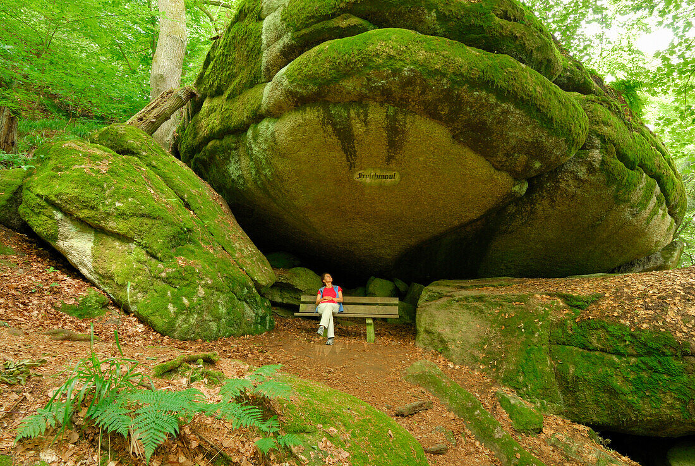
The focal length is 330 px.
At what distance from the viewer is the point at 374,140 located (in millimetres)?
5863

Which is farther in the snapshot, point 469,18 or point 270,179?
point 270,179

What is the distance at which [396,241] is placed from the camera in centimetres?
827

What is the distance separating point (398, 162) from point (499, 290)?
3.32m

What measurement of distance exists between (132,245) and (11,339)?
2.08 m

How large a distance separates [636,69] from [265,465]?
13417 millimetres

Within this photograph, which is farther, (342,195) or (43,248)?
(342,195)

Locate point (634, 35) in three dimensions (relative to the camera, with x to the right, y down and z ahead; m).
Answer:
(9.63, -6.61, 11.04)

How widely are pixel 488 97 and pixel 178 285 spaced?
5560 mm

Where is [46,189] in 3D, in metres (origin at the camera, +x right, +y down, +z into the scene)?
(-4.39, -0.64, 4.80)

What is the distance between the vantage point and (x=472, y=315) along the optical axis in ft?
20.1

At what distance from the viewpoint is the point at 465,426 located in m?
4.18

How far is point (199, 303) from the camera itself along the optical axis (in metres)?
4.96

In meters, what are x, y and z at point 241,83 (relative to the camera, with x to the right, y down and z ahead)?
(-2.20, -3.08, 6.79)

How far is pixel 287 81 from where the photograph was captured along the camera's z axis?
5.62 meters

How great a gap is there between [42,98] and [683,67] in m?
16.2

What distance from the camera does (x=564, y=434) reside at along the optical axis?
13.9 ft

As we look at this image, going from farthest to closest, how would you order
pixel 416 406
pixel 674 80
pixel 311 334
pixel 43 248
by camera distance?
pixel 674 80
pixel 311 334
pixel 43 248
pixel 416 406

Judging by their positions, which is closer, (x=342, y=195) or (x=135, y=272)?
(x=135, y=272)

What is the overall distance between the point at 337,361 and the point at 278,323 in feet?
6.81

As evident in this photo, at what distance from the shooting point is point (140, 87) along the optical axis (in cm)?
1042

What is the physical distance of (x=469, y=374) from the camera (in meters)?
5.35

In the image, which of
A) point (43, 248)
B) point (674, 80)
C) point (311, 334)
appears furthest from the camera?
point (674, 80)
